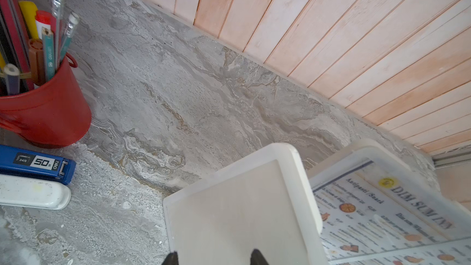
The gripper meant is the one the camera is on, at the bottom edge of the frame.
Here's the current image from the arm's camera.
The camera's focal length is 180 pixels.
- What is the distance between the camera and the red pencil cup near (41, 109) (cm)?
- 19 cm
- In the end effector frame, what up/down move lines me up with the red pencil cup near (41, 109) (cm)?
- 4 cm up
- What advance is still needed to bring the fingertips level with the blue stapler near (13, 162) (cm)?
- 12 cm
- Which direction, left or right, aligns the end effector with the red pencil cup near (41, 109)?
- left
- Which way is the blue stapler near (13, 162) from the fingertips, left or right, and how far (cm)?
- 22 cm to the left
